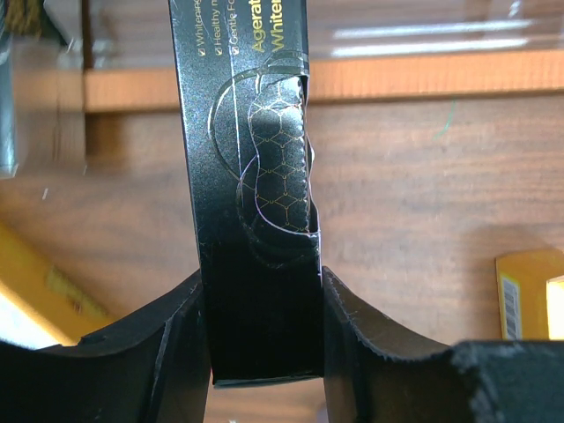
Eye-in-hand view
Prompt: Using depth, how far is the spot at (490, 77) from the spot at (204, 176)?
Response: Around 0.163 metres.

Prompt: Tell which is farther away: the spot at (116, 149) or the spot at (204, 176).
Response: The spot at (116, 149).

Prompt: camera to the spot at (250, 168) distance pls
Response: Around 0.108 metres.

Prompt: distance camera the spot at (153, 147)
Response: Around 0.214 metres.

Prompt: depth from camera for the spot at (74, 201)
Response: Around 0.221 metres.

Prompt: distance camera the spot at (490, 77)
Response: Around 0.180 metres.

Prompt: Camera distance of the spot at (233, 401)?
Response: Around 0.238 metres.

